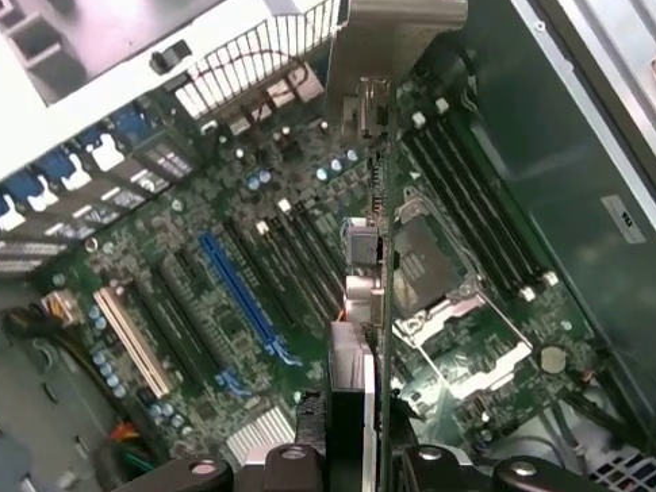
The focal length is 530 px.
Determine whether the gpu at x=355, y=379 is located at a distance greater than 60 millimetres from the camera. yes
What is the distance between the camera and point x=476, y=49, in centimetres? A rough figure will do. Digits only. 32
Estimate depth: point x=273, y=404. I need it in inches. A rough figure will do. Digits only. 15
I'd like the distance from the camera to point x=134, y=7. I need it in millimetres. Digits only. 406
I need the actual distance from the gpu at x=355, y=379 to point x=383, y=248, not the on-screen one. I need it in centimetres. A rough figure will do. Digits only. 3
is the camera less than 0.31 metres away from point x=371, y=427 yes
